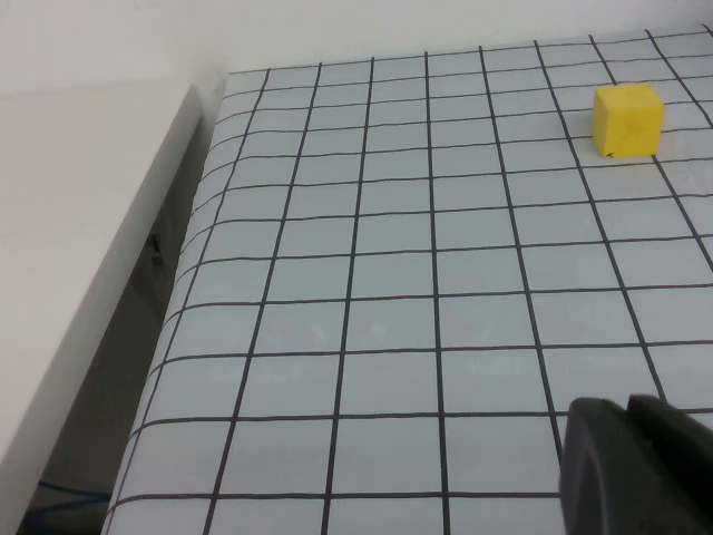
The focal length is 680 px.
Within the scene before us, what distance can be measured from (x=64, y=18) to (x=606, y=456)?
0.640 meters

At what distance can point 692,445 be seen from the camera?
0.095 metres

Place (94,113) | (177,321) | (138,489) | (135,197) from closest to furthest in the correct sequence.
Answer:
1. (138,489)
2. (177,321)
3. (135,197)
4. (94,113)

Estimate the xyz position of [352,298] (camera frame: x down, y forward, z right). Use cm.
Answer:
(1.3, 36.8, -0.4)

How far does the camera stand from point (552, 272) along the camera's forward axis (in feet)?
1.203

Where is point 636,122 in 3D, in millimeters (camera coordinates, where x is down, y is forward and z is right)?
(-95, 428, 174)

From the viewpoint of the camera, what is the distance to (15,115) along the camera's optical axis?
0.606m

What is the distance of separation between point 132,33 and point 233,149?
188 mm

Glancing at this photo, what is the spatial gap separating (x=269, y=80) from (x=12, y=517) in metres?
0.417

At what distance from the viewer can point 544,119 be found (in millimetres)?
498

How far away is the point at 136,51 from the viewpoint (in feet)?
2.037

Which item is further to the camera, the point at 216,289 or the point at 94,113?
the point at 94,113

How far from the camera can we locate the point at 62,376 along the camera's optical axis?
36.4 centimetres

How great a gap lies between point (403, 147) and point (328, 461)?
0.268 metres

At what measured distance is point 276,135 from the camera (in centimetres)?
52.5

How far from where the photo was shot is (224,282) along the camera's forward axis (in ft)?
1.282

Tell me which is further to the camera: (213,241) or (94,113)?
(94,113)

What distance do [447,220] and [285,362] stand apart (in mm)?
143

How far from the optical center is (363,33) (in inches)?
23.94

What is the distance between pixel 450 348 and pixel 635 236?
0.440 ft

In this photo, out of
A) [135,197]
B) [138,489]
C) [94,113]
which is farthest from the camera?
[94,113]

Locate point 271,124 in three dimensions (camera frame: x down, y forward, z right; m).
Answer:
(-0.119, 0.540, -0.071)

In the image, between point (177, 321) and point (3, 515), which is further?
point (177, 321)
